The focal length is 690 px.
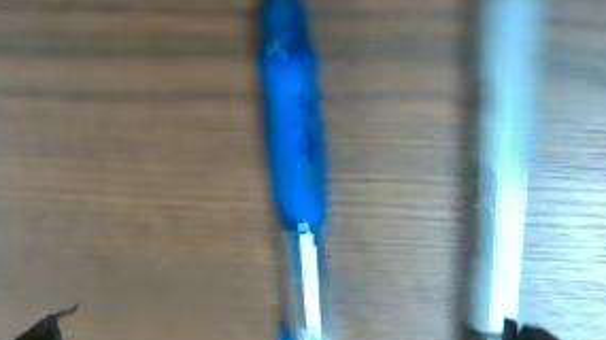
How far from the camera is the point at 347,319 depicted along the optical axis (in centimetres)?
17.8

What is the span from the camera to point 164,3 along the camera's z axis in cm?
14.2

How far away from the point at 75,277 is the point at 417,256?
0.281 ft

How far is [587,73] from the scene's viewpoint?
0.472ft

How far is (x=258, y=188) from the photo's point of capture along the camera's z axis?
0.529ft

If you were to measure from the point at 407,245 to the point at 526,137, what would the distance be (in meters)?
0.038

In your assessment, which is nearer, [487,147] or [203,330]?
[487,147]

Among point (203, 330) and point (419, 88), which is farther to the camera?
point (203, 330)

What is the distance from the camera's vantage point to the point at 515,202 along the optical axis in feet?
0.505

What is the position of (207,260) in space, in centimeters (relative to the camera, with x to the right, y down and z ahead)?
(-2.3, 2.2, 17.2)

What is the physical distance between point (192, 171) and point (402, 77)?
0.053 m

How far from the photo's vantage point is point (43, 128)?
158 mm

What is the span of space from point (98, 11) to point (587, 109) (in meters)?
0.107

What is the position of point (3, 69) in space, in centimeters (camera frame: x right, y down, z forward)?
(-6.7, -2.3, 15.1)

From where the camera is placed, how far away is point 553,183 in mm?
156

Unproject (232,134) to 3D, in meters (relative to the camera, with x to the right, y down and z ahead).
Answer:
(-0.016, -0.008, 0.155)

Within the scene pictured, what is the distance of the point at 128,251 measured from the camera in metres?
0.172

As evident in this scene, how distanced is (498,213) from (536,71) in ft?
0.107

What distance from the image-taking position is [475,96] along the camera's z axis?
5.82 inches
